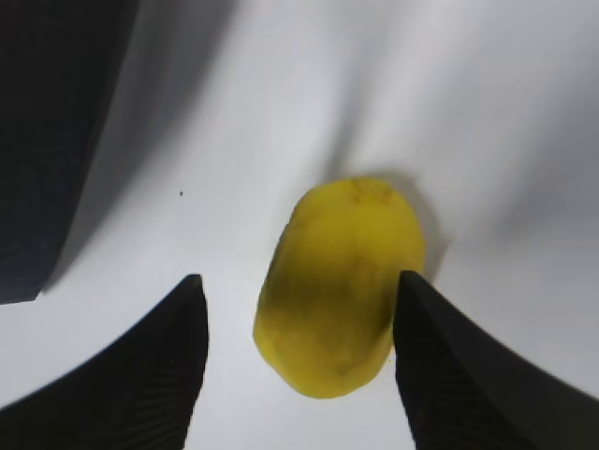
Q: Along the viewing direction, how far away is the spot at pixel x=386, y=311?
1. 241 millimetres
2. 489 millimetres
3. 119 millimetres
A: 3
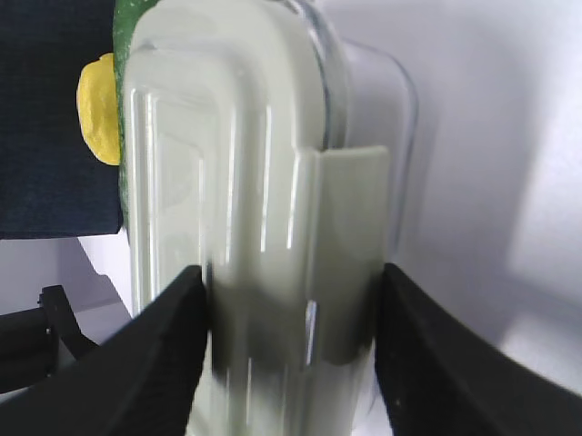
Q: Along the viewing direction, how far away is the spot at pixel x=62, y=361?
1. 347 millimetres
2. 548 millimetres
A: 2
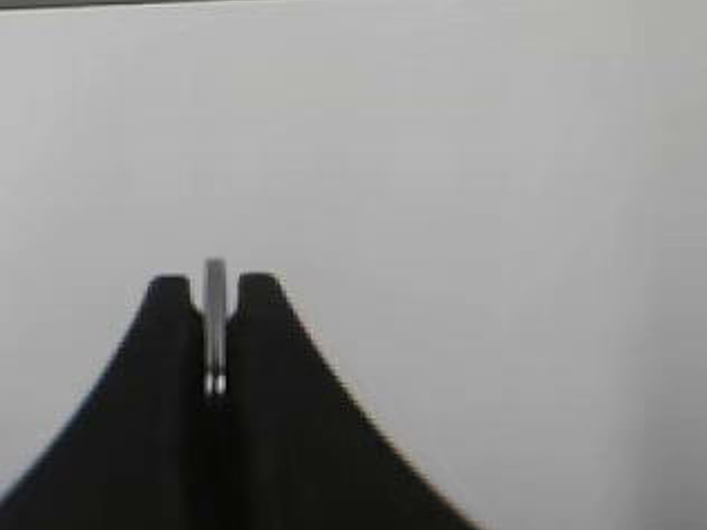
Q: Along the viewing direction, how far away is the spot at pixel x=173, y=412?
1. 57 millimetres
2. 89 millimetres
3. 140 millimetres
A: 2
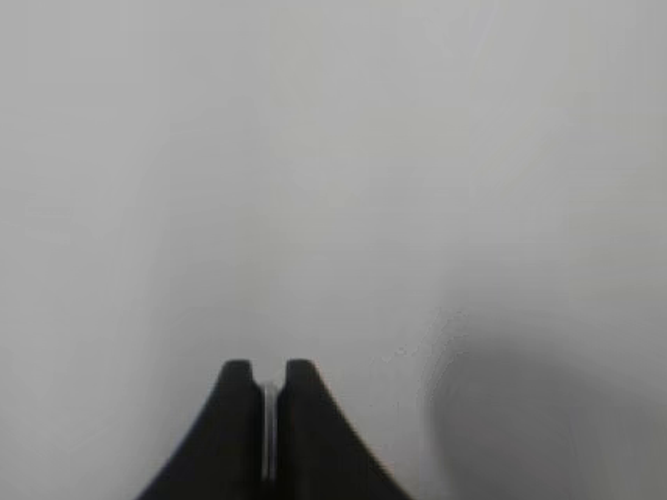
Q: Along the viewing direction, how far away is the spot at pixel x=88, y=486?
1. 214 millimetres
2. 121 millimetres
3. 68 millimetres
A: 1
